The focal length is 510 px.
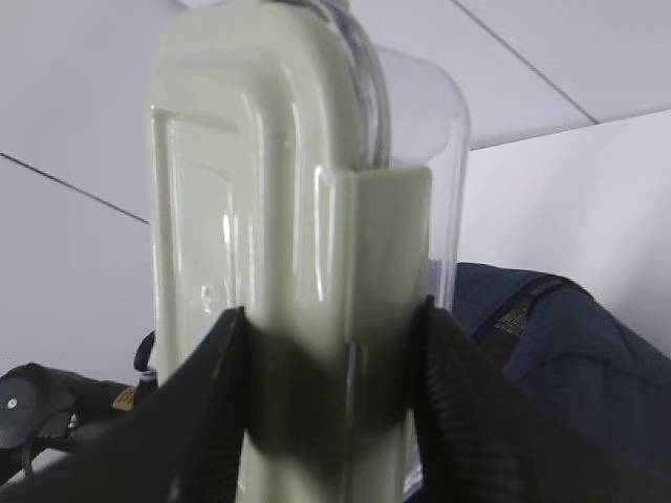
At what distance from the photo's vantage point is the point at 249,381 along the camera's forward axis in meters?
0.103

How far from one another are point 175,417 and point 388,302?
1.71 inches

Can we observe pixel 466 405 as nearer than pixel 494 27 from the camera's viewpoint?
Yes

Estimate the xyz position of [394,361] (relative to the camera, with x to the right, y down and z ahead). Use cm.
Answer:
(1.1, 2.6, 10.3)

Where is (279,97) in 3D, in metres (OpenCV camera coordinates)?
(-0.011, -0.025, 0.097)

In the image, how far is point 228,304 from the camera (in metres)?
0.122

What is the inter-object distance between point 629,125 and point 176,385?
1.880 feet

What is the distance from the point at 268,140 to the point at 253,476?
0.231ft

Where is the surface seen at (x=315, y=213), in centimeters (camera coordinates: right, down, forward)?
(-0.4, -0.4, 9.4)

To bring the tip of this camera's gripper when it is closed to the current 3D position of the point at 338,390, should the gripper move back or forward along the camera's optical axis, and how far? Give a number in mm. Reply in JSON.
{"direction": "back", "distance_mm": 24}

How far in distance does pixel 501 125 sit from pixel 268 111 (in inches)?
25.72

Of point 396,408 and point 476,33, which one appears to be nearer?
point 396,408

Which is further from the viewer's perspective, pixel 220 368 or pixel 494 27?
pixel 494 27

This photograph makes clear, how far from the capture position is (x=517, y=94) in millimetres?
622

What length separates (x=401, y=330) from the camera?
0.338 feet

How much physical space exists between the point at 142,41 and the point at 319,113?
77.6 centimetres

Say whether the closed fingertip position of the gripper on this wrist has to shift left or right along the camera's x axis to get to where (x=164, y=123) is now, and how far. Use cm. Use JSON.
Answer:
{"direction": "left", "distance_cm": 4.6}

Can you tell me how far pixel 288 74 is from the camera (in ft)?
0.319

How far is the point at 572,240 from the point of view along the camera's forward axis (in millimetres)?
526

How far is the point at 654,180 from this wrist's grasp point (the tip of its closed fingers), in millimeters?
466

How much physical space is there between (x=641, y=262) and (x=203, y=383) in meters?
0.463

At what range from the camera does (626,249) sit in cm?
46.8

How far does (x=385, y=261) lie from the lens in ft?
0.318

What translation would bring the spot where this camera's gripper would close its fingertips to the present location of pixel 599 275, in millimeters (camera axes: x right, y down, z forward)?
(243, 14, 359)

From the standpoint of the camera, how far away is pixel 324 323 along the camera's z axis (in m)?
0.095
